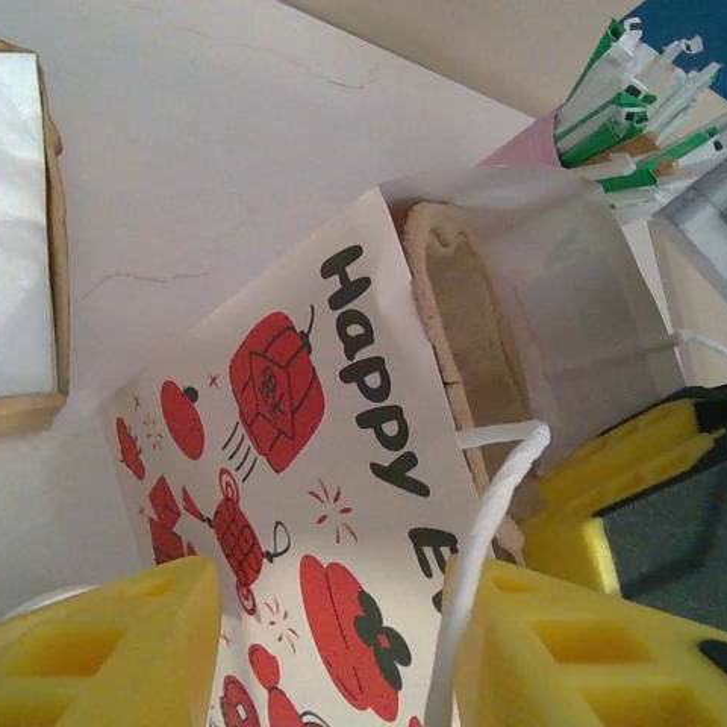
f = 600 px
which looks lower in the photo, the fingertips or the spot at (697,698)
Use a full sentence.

The spot at (697,698) is lower in the photo.

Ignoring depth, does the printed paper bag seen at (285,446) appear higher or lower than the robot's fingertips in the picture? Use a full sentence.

In the picture, the printed paper bag seen at (285,446) appears higher than the robot's fingertips.

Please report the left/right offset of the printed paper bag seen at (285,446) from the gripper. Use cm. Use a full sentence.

The lateral move that lines the hand up with the printed paper bag seen at (285,446) is 1.4 centimeters left.

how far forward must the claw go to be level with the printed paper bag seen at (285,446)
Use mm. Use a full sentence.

The axial distance from the jaws to the printed paper bag seen at (285,446) is 92 millimeters.

